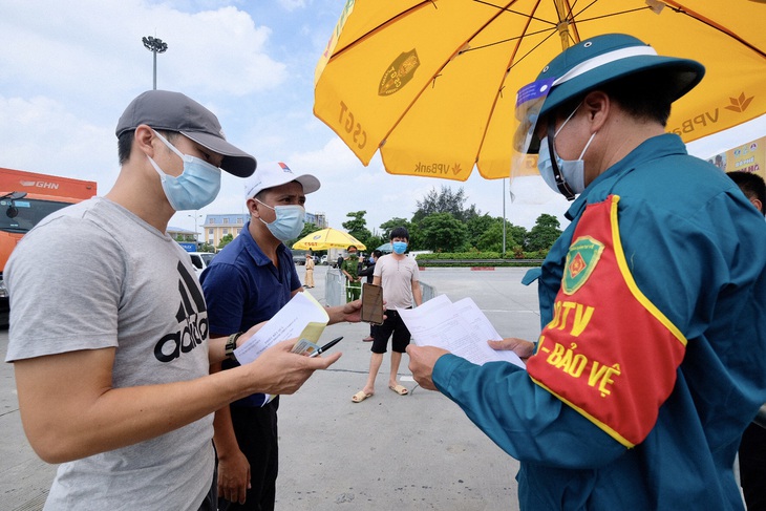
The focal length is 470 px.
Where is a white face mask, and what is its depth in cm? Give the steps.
Position in the image: (564, 165)
Opposite edges: (559, 126), (570, 199)
Apparent size = √((570 − 559)² + (199 − 126)²) = 74 px
Real size ≈ 12.8 cm
Depth = focal length × real size ÷ apparent size = 470 × 12.8 ÷ 74 = 81.3 cm
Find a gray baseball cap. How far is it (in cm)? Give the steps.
Position in the image: (186, 125)
Opposite edges: (133, 100), (256, 163)
Apparent size = √((256 − 133)² + (163 − 100)²) = 138 px
Real size ≈ 25.6 cm
Depth = focal length × real size ÷ apparent size = 470 × 25.6 ÷ 138 = 87.2 cm
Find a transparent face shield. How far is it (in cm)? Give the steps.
Position in the image: (528, 145)
Opposite edges: (525, 203), (532, 82)
Apparent size = √((532 − 525)² + (203 − 82)²) = 121 px
Real size ≈ 24.9 cm
Depth = focal length × real size ÷ apparent size = 470 × 24.9 ÷ 121 = 96.7 cm
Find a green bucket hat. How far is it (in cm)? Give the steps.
Position in the image: (607, 69)
Opposite edges: (527, 86), (699, 63)
Apparent size = √((699 − 527)² + (86 − 63)²) = 174 px
Real size ≈ 27.5 cm
Depth = focal length × real size ÷ apparent size = 470 × 27.5 ÷ 174 = 74.3 cm
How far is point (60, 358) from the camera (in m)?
0.63
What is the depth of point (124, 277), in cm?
73.2
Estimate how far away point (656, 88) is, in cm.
73.7
